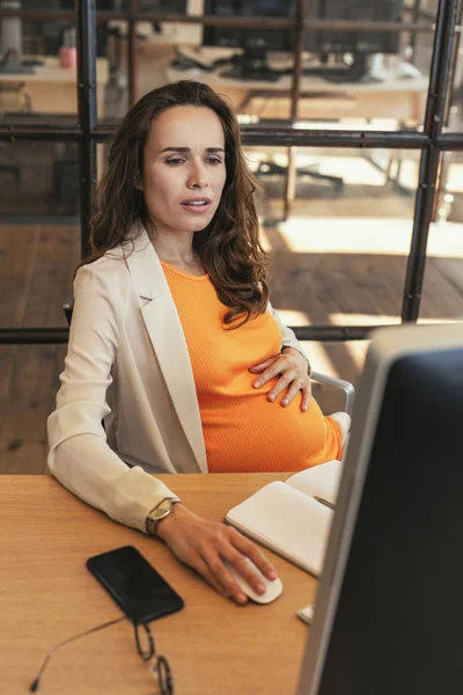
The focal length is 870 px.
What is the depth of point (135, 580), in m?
1.038
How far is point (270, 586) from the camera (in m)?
1.035
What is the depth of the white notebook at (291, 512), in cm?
115.9
